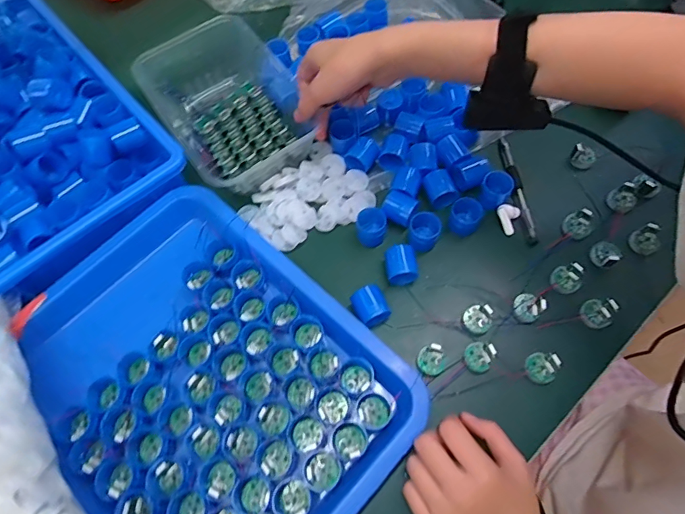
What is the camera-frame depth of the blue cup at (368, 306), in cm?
41.2
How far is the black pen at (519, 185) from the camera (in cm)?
46.2
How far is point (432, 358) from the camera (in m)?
0.39
